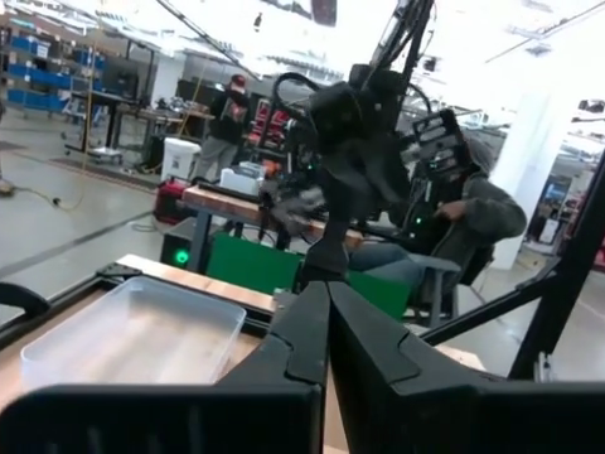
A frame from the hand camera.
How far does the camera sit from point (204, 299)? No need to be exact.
Maybe 67 cm.
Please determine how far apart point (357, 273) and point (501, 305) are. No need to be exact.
Around 99 cm.
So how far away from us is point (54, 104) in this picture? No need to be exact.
Estimated at 521 cm.
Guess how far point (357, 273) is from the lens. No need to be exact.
Around 162 cm.
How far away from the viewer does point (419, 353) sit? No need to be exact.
Somewhere near 7 cm.
